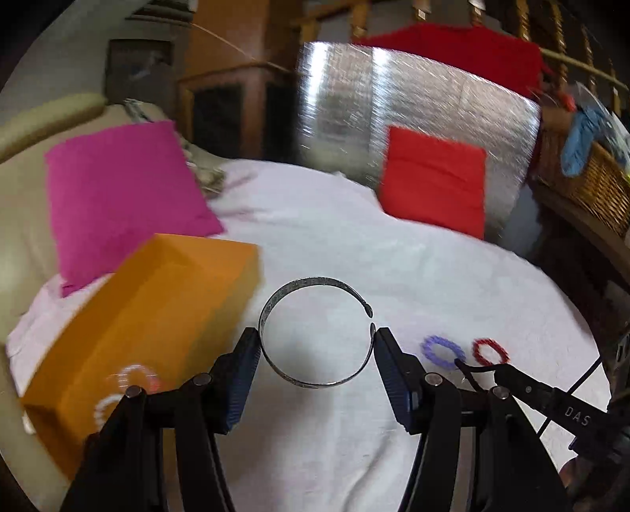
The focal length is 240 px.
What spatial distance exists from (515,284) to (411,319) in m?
0.352

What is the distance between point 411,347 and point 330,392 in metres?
0.123

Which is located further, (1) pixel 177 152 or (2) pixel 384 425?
(1) pixel 177 152

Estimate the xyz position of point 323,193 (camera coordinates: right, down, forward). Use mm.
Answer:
(21, -157, 602)

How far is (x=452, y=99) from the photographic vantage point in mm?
682

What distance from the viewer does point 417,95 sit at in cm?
72.9

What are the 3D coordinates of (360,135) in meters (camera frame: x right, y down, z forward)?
(0.184, -0.493, 0.896)

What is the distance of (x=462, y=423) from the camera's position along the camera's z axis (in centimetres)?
5.5

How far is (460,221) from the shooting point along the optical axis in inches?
27.76

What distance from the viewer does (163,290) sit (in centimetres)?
32.4

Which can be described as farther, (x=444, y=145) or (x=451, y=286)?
(x=444, y=145)

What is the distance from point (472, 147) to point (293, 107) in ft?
2.468

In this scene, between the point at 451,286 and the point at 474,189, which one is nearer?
the point at 451,286

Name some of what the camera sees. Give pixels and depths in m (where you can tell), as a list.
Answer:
- pink cushion (121, 196): 0.350 m
- white cloth (355, 244): 0.496 m
- orange box (157, 299): 0.306 m
- red cushion (434, 185): 0.733 m
- open silver bangle (315, 282)
- wicker basket (588, 177)

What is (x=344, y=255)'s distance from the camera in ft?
1.490

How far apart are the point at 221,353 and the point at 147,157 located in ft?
1.492

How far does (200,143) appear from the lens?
0.872m

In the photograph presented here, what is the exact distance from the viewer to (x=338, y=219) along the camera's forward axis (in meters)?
0.569
